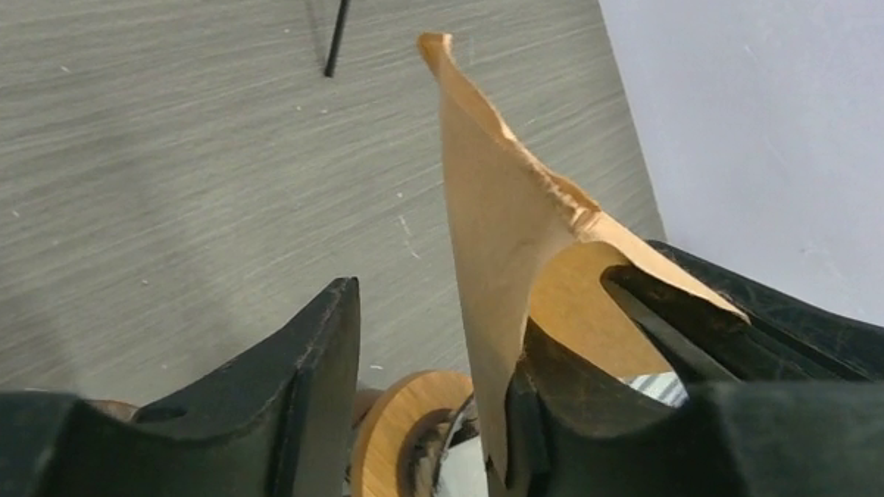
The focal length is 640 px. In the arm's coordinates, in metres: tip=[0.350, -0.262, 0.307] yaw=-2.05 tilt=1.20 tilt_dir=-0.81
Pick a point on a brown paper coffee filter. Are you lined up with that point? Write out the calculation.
Brown paper coffee filter: pixel (493, 197)
Spot straight below the gripper: (101, 326)
Error right in the picture ~ -0.012 m (as if seen from straight overhead; perspective puts the point's pixel right of the landing spot)
Error up in the picture ~ 0.014 m
Picture right, in the arm's axes = (cos(yaw), sin(yaw)) = (cos(-2.05), sin(-2.05)) = (-0.461, -0.887)
Picture up, in the arm's axes = (-sin(yaw), cos(yaw)) = (0.887, -0.461)
Move = error right * picture right + error up * picture up = -0.012 * (-0.461, -0.887) + 0.014 * (0.887, -0.461) = (0.018, 0.004) m
Goal = tip + move = (0.350, -0.262) + (0.018, 0.004) = (0.368, -0.258) m
Distance to move = sqrt(0.018**2 + 0.004**2) = 0.018 m
Lined up (within 0.02 m)? 0.018 < 0.02, so yes
